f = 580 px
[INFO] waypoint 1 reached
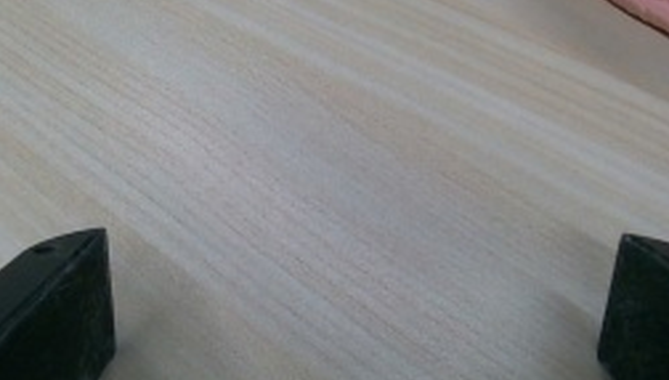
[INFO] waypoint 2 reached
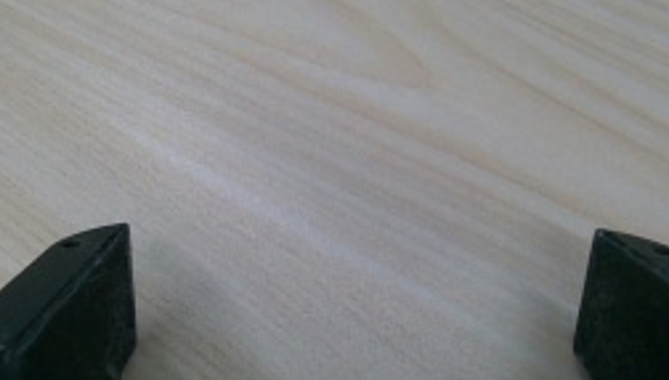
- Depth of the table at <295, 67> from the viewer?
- 136 mm or so.
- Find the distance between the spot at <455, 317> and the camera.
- The spot at <455, 317> sits about 107 mm away.
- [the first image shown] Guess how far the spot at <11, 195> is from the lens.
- That's 112 mm.
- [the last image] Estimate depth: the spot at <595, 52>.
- 143 mm, roughly.
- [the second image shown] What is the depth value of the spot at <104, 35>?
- Depth: 138 mm.
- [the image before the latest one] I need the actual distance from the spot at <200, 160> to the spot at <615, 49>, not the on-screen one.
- They're about 99 mm apart.
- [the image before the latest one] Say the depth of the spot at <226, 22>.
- I'd estimate 139 mm.
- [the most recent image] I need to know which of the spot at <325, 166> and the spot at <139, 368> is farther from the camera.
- The spot at <325, 166>, by depth.
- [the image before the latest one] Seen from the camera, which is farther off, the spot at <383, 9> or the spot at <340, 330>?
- I think the spot at <383, 9>.
